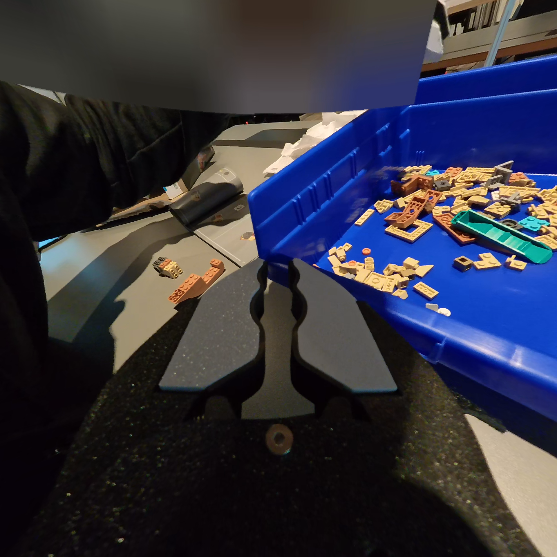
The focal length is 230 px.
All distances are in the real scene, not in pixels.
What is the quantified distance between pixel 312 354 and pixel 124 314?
0.290 metres

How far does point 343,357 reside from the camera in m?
0.072

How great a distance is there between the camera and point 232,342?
0.076 meters

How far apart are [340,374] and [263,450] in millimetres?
29

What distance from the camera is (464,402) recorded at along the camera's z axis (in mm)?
136

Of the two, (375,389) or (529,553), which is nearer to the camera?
(529,553)

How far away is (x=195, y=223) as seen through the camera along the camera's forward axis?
401 mm

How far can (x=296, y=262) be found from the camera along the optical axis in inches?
4.74

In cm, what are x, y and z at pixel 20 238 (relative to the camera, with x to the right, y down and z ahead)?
(-21.7, -3.3, 19.7)

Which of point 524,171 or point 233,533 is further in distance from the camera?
point 524,171

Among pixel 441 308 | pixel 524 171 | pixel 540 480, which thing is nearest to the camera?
pixel 540 480

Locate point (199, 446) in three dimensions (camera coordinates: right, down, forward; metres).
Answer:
(-0.016, 0.035, 0.048)

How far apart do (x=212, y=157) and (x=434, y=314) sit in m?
0.753

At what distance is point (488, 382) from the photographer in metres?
0.112

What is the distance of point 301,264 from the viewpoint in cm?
11.9

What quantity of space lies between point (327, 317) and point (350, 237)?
198 millimetres

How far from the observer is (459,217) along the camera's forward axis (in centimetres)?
22.2

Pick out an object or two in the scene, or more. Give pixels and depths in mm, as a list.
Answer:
- grey desk (135, 289): 317 mm
- dark sleeve (75, 156): 241 mm
- open booklet (211, 193): 402 mm
- small tan-and-black assembly (168, 267): 301 mm
